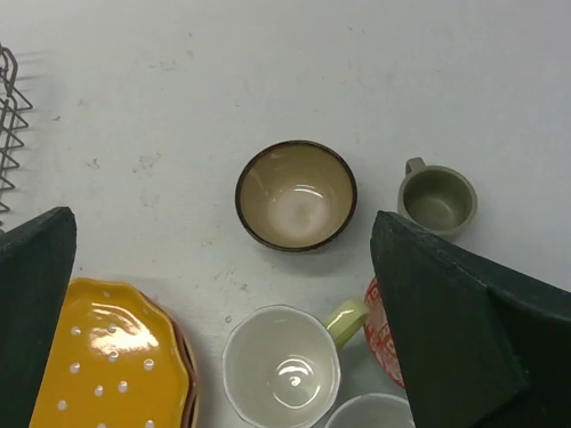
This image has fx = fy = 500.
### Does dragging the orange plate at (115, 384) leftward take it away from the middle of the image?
yes

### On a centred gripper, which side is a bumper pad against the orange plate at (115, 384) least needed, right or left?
right

